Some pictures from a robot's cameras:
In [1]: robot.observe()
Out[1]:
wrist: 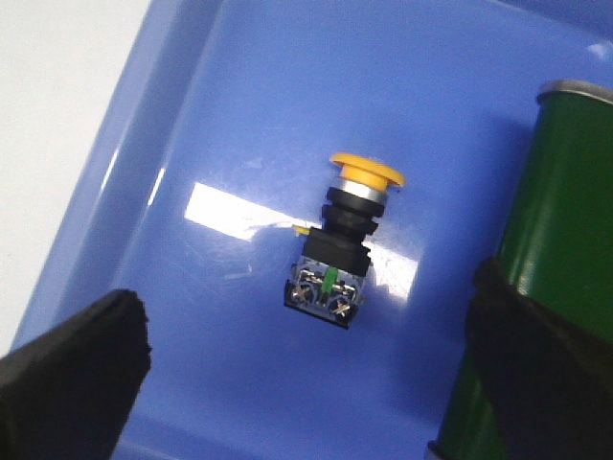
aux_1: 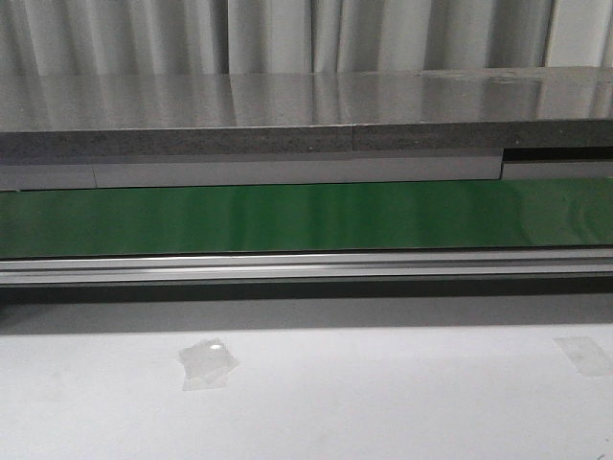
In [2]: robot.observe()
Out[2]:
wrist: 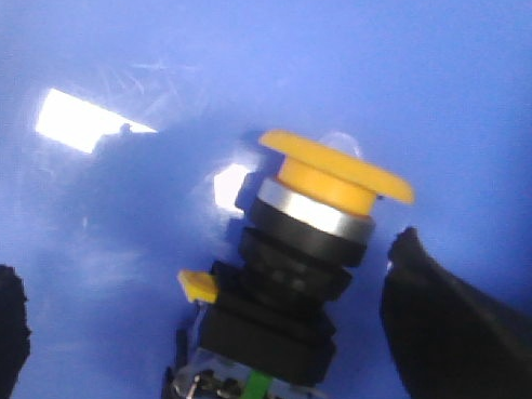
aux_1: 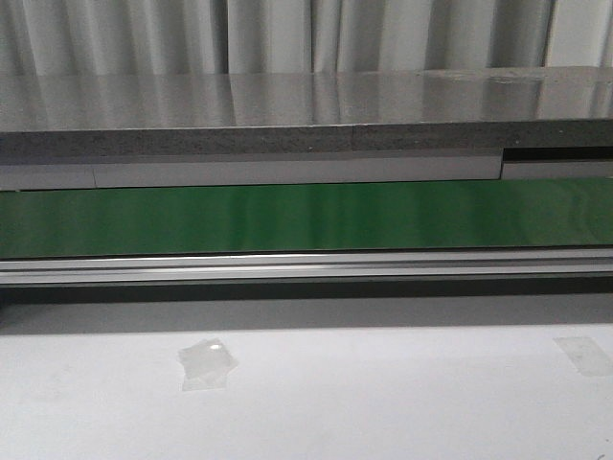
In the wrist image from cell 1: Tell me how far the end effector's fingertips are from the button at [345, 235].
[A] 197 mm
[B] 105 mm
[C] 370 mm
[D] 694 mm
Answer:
B
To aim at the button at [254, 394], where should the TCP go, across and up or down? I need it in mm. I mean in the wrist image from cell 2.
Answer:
right by 12 mm, down by 15 mm
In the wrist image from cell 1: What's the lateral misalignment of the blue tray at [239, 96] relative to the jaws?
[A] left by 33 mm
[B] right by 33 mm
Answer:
A
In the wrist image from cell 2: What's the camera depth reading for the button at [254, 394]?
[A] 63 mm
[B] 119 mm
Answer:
B
